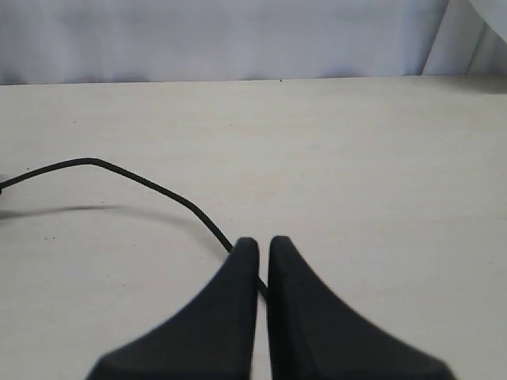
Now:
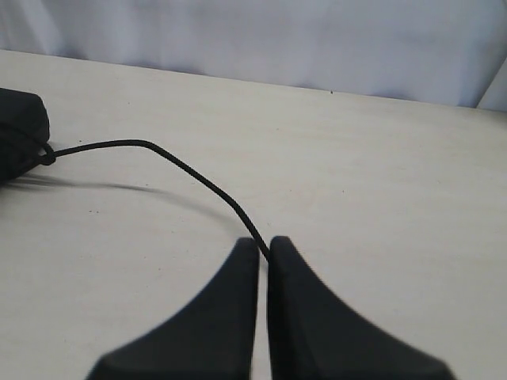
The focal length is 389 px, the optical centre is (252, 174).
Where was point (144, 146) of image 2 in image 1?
[93, 164]
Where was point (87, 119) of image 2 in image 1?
[31, 145]
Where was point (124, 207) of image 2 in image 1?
[80, 228]
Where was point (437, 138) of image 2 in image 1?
[387, 109]
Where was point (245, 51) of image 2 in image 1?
[187, 52]
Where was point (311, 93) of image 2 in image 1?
[261, 84]
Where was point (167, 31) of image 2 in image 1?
[104, 42]
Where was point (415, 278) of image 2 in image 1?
[378, 249]
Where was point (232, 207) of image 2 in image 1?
[192, 211]
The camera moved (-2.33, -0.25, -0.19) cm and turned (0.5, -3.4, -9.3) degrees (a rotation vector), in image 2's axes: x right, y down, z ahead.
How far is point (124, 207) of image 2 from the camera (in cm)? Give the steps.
Same point in image 1: (80, 228)
Lens distortion: small
Without the rotation = (80, 228) rotated by (-0.5, 3.4, 9.3) degrees = (100, 204)
Parallax in x = 100 - 124 = -24 px
Pixels from centre = 100 - 252 = -152 px
Depth = (focal length * move right - pixels from centre * move ahead) / parallax = (389 * (-2.33) - (-152) * (-0.19)) / (-24) = (-906.37 - 28.88) / (-24) = -935.25 / (-24) = 39.0 cm
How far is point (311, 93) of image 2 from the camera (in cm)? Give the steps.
Same point in image 1: (261, 84)
Lens distortion: small
Without the rotation = (261, 84) rotated by (-0.5, 3.4, 9.3) degrees = (298, 92)
Parallax in x = 298 - 311 = -13 px
Pixels from centre = 298 - 252 = 46 px
Depth = (focal length * move right - pixels from centre * move ahead) / parallax = (389 * (-2.33) - 46 * (-0.19)) / (-13) = (-906.37 - (-8.74)) / (-13) = -897.63 / (-13) = 69.0 cm
